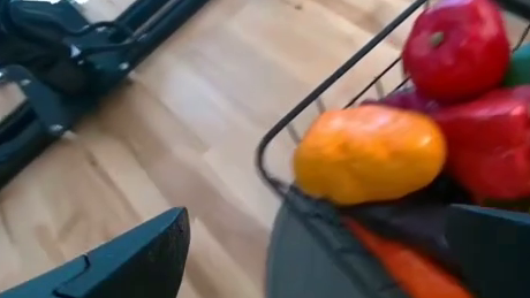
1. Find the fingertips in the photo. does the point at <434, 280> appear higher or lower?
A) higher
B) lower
B
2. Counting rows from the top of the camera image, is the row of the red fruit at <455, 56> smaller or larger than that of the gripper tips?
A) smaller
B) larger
A
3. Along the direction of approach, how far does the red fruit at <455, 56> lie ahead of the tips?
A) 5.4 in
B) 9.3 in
A
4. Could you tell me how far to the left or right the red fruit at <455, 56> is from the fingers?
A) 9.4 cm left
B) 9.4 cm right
B
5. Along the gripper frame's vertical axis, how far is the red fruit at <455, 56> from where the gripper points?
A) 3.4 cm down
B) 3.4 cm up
B
